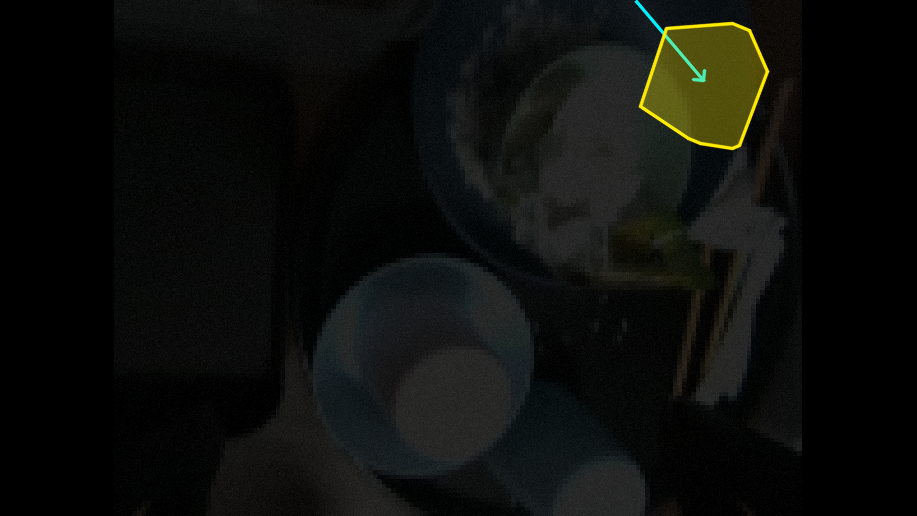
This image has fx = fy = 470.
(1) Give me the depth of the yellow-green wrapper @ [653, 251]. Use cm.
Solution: 25.9 cm or so.
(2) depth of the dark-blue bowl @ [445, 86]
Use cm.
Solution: 25.7 cm, roughly.
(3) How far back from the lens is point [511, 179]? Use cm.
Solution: 23.6 cm or so.
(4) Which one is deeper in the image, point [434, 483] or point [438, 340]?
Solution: Point [434, 483] is the more distant one.
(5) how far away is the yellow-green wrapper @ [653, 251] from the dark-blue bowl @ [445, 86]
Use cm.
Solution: About 14.6 cm apart.
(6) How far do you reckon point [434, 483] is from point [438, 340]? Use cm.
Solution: It comes to 14.6 cm.
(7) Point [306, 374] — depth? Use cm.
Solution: 26.2 cm or so.
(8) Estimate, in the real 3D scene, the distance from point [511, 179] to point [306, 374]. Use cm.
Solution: Just about 15.7 cm.
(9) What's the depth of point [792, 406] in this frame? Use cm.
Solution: 35.4 cm, roughly.
